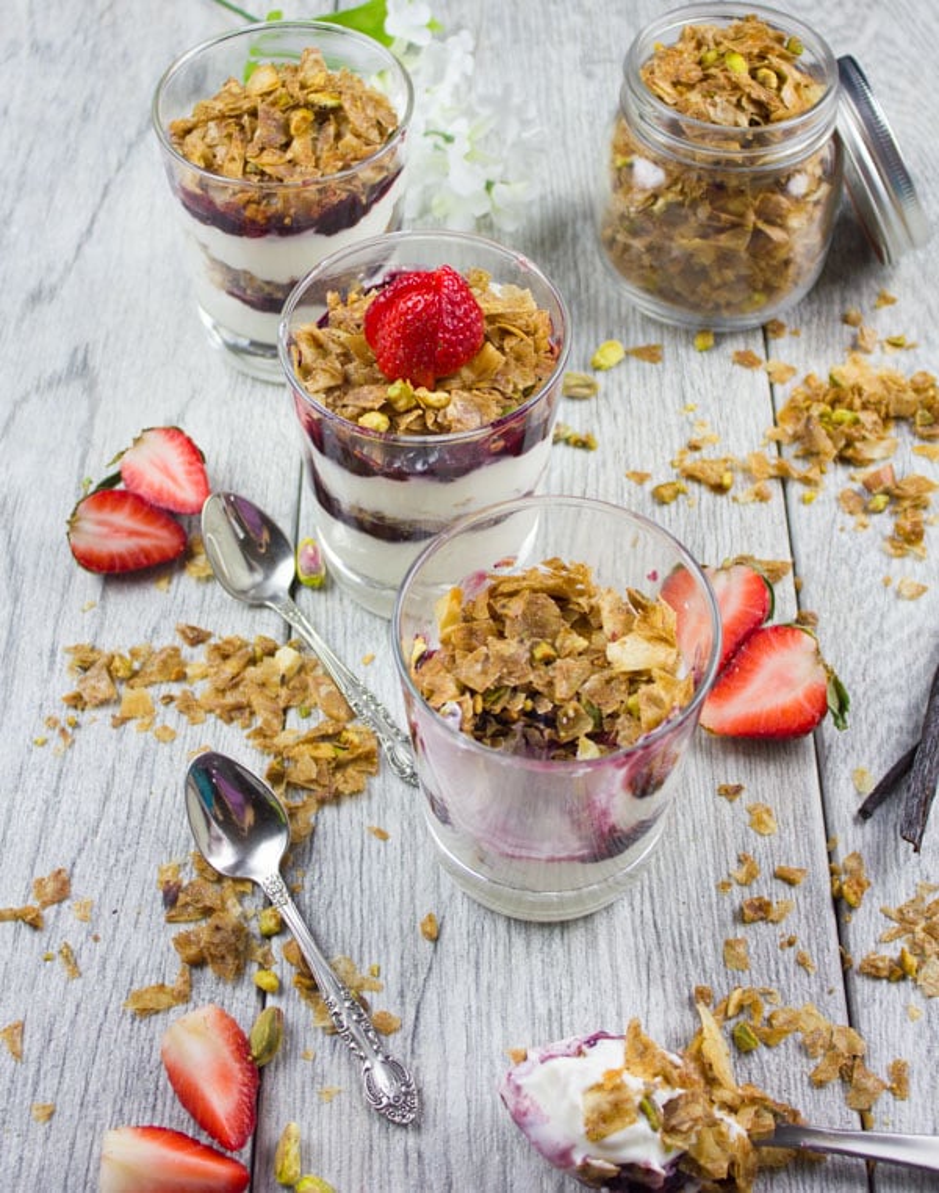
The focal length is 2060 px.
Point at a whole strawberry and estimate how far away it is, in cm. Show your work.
Position in the image: (424, 326)
Opposite edges: (379, 364), (468, 288)
Span in pixels = √((468 - 379)² + (364 - 288)²) = 117 px
Physical span ≈ 3.1 cm
Distance = focal length · physical span / span in pixels = 2060 · 3.1 / 117 = 54.6 cm
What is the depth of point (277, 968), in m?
0.53
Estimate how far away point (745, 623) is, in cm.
57.6
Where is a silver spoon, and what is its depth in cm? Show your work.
Position in the image: (259, 857)
Opposite edges: (199, 756), (409, 1120)
Span in pixels = √((409 - 199)² + (1120 - 756)²) = 420 px
Physical span ≈ 11.1 cm
Distance = focal length · physical span / span in pixels = 2060 · 11.1 / 420 = 54.4 cm
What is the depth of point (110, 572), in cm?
61.0
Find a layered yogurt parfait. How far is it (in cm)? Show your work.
Position in the image: (550, 697)
Opposite edges: (540, 919), (559, 497)
Span in pixels = √((559 - 540)² + (919 - 497)²) = 422 px
Physical span ≈ 10.5 cm
Distance = focal length · physical span / span in pixels = 2060 · 10.5 / 422 = 51.3 cm
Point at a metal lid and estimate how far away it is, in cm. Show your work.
Position in the image: (877, 169)
Opposite edges: (842, 58), (902, 254)
Span in pixels = √((902 - 842)² + (254 - 58)²) = 205 px
Physical span ≈ 6.6 cm
Distance = focal length · physical span / span in pixels = 2060 · 6.6 / 205 = 66.3 cm
